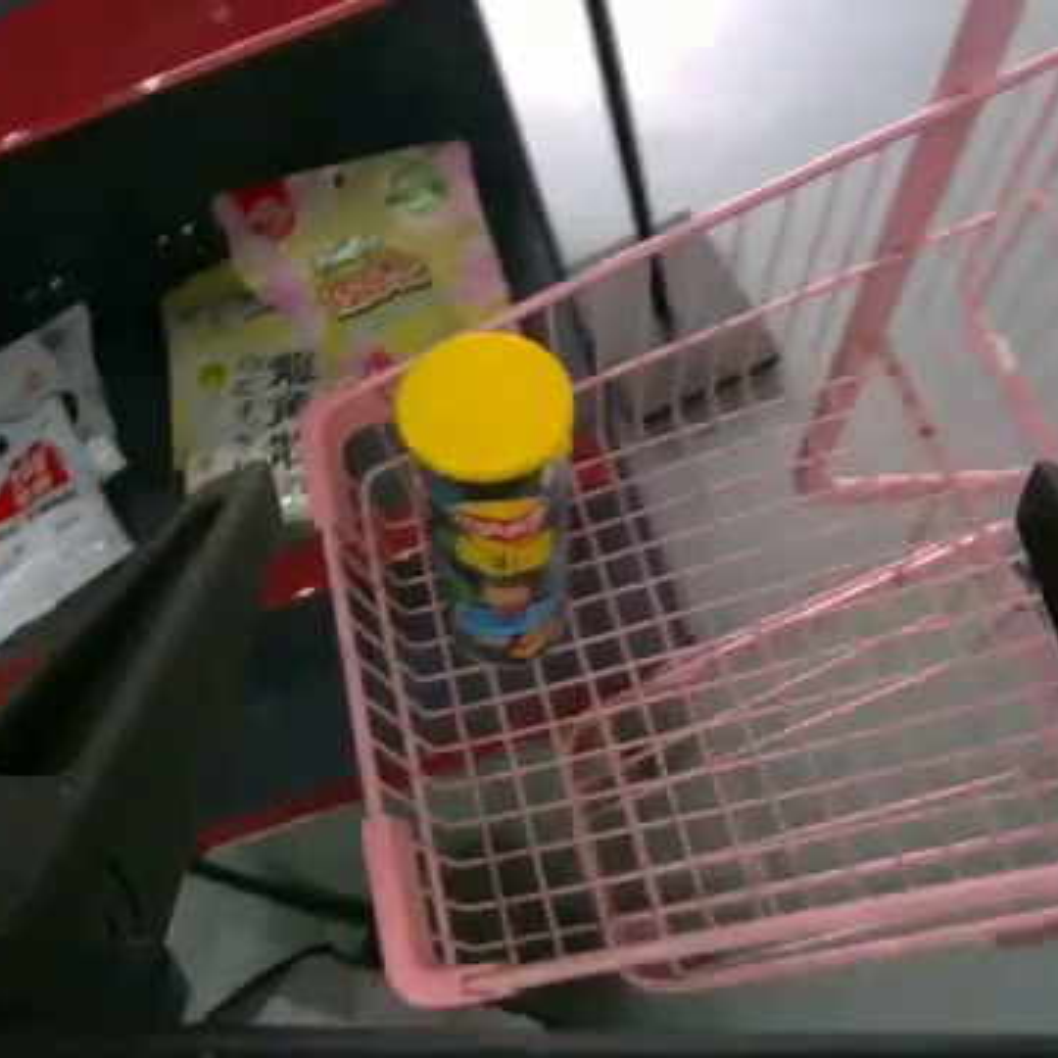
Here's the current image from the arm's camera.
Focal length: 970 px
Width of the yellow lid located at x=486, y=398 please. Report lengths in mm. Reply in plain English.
Measured across, the yellow lid located at x=486, y=398 comes to 68 mm.
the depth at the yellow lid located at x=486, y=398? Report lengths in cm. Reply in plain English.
The estimated depth of the yellow lid located at x=486, y=398 from the camera is 38.4 cm.
